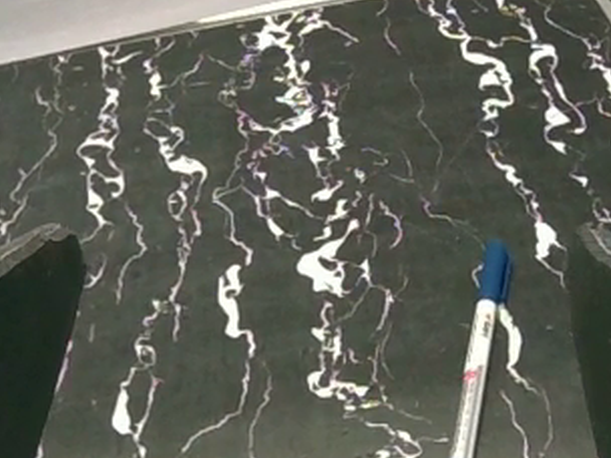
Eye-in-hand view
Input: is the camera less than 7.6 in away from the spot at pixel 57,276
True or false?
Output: true
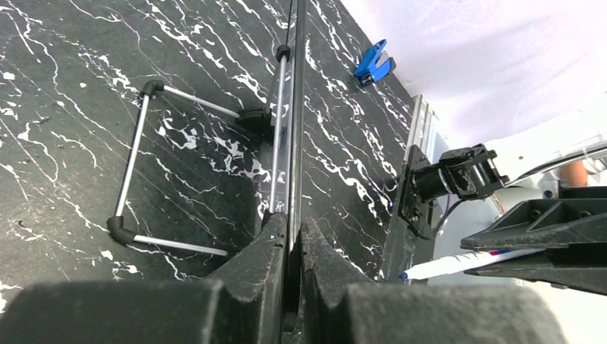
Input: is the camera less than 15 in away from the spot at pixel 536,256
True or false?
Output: true
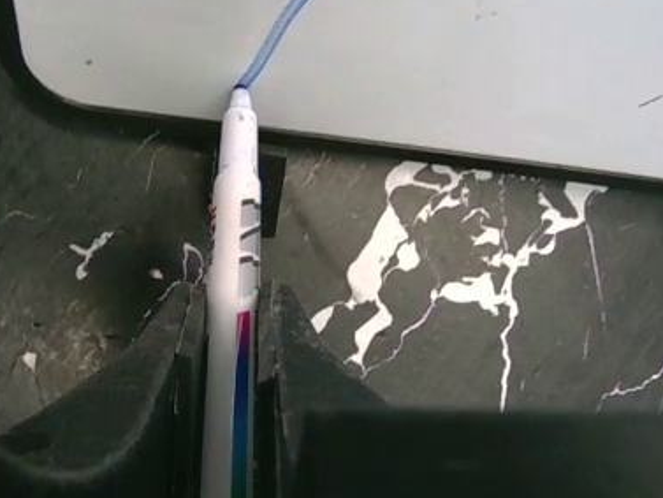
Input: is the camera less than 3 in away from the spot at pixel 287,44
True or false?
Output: false
